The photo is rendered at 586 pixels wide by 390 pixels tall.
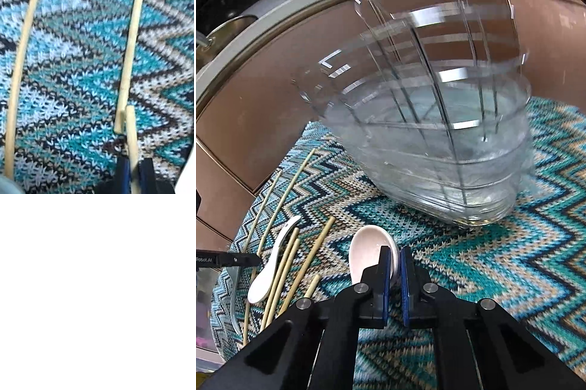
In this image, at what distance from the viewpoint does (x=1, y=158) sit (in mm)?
123

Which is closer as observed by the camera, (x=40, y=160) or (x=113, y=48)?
(x=40, y=160)

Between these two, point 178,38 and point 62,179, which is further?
point 178,38

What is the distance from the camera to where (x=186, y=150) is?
14.1cm

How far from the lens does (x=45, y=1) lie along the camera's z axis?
14.9cm

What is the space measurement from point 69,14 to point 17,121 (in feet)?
0.26

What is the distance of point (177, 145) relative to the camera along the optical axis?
5.56 inches

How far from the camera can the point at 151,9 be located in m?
0.16

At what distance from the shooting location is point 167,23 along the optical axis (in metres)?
0.16

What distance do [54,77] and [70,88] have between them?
0.48 inches

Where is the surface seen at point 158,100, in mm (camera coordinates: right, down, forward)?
(41, 2, 146)

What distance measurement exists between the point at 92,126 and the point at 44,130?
2.9cm

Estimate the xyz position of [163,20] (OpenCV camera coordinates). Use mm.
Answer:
(50, -60, 161)

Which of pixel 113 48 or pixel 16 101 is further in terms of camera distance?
pixel 113 48

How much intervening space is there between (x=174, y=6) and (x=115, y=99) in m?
0.10

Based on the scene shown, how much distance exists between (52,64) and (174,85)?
84 millimetres

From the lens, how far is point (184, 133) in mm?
144

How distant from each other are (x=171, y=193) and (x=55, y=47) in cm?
11.0

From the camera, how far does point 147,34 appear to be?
156 mm

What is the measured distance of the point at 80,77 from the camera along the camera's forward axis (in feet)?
0.46

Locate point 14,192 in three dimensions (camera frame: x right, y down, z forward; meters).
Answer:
(-0.045, 0.049, 0.104)
